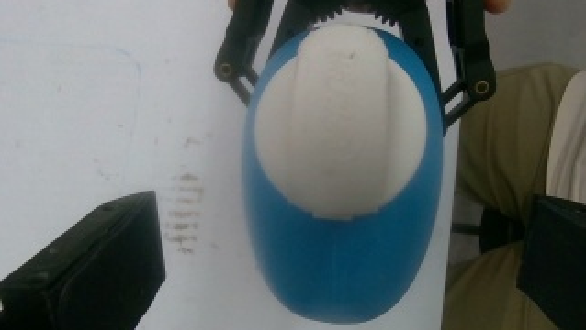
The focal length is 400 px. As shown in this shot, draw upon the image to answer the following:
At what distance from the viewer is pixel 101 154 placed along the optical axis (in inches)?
15.00

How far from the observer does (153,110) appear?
0.383 meters

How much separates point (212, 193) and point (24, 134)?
0.642ft

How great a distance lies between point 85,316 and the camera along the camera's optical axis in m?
0.067

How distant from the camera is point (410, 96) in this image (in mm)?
81

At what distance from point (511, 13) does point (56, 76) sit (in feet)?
3.545

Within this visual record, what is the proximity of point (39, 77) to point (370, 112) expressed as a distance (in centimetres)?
42.5

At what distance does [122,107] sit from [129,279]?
34.0 cm

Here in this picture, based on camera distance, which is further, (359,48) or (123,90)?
(123,90)

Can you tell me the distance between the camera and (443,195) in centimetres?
35.0

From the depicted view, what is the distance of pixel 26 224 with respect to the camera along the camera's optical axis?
1.238ft

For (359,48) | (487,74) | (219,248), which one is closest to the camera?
(359,48)

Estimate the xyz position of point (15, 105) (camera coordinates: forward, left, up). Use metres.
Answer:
(0.396, 0.272, 0.058)

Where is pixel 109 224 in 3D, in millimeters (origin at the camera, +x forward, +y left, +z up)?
(79, 37, -12)

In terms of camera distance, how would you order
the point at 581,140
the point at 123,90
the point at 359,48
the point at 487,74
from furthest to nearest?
the point at 581,140 → the point at 123,90 → the point at 487,74 → the point at 359,48

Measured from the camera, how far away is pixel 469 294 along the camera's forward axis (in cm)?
47.2

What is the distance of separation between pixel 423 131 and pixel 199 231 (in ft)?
1.013

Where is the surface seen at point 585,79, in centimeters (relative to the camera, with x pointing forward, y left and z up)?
(46.0, -34.0, 9.9)

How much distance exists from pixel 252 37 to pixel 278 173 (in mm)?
93

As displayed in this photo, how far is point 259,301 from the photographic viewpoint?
34.9 centimetres

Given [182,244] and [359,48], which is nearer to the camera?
[359,48]

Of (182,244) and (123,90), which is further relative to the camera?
(123,90)

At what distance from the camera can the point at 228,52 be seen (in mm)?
159
